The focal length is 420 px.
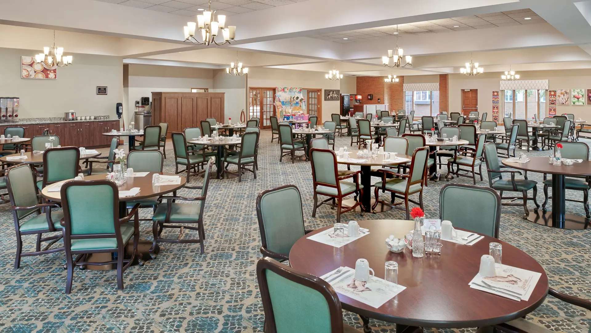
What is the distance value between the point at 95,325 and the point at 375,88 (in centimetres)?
2348

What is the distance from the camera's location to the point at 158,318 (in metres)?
2.99

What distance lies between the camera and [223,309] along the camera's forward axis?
312cm

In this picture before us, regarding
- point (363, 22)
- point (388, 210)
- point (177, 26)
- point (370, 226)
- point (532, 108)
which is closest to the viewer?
point (370, 226)

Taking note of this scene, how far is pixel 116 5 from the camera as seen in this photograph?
7.91 metres

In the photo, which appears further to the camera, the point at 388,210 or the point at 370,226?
the point at 388,210

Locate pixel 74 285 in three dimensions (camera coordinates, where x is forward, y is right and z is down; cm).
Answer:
(351, -183, 99)

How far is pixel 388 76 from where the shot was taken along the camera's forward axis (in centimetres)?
1967

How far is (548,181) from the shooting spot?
5652 mm

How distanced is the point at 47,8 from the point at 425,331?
7.76 metres

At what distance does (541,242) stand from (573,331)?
2052 millimetres

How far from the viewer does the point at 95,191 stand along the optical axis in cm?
325

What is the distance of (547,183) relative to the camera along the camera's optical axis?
5.58 metres

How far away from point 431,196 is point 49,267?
17.6ft

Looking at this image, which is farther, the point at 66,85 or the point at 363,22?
the point at 66,85

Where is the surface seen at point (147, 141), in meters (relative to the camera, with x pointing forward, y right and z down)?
(9.52, -3.32, -0.57)

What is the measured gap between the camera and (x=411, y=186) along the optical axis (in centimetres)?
537

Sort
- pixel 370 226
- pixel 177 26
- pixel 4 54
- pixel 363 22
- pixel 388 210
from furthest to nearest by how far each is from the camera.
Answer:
pixel 4 54, pixel 177 26, pixel 363 22, pixel 388 210, pixel 370 226

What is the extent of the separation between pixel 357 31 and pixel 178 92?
26.8 feet

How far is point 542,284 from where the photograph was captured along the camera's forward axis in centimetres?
191

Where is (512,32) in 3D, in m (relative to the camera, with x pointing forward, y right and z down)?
(10.03, 5.15, -3.17)

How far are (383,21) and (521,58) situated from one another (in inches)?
354

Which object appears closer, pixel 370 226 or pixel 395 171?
pixel 370 226
